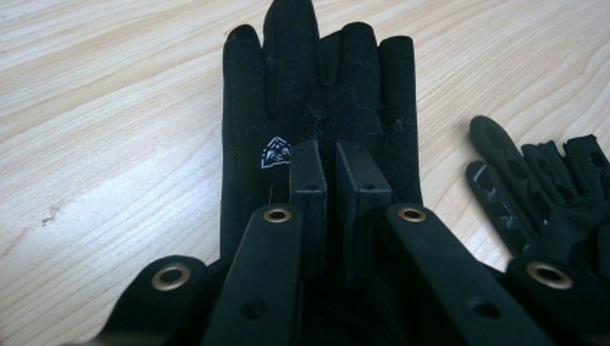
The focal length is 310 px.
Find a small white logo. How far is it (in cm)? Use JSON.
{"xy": [274, 153], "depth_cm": 13.2}
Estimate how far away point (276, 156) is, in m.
0.132
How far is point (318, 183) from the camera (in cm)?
8.9
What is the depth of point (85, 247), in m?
0.158
